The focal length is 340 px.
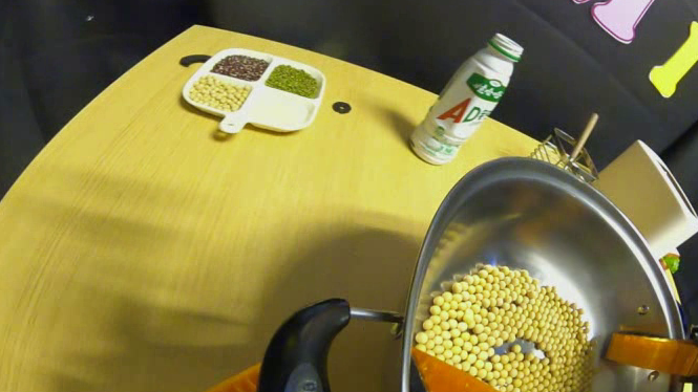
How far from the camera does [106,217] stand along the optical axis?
21.3 cm

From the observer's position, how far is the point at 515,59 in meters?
0.304

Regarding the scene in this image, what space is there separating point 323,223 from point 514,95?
0.582m

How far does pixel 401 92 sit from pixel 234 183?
362 mm

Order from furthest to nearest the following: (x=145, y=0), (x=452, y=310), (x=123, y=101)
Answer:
1. (x=145, y=0)
2. (x=123, y=101)
3. (x=452, y=310)

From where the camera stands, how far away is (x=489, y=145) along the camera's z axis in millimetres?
521

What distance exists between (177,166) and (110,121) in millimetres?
105

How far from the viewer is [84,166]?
0.748 feet

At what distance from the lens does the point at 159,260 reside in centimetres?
21.3

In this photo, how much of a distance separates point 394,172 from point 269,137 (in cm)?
14.8

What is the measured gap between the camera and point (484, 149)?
50.4 cm

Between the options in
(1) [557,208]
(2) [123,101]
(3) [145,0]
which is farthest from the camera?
(3) [145,0]

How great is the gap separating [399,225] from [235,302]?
0.592 feet

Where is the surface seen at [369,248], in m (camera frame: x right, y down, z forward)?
(0.019, 0.054, 0.297)

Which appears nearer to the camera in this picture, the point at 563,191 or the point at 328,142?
the point at 563,191

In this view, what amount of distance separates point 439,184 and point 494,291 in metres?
0.210

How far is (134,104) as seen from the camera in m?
0.298

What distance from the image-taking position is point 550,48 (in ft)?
1.790

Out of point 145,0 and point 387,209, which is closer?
point 387,209

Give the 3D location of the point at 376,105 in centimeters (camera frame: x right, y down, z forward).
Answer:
(4.0, -15.1, 47.3)

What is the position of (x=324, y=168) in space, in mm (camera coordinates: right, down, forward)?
(-25, -33, 345)

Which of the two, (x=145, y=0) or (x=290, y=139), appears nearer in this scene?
(x=290, y=139)

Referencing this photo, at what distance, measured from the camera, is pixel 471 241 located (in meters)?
0.213
